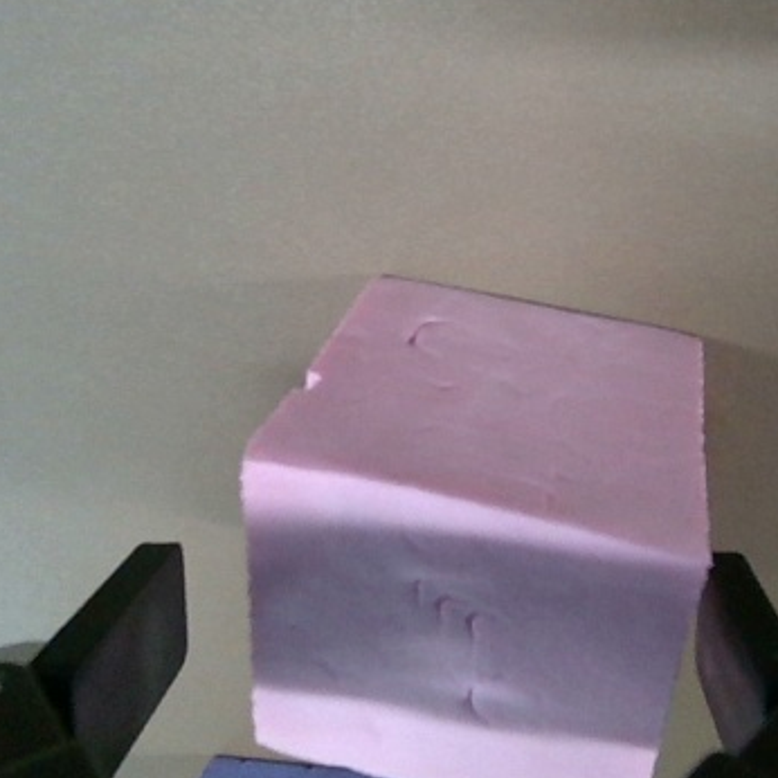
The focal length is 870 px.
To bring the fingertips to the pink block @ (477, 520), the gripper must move 0.8 cm to the right, 3.4 cm up and 5.1 cm back.
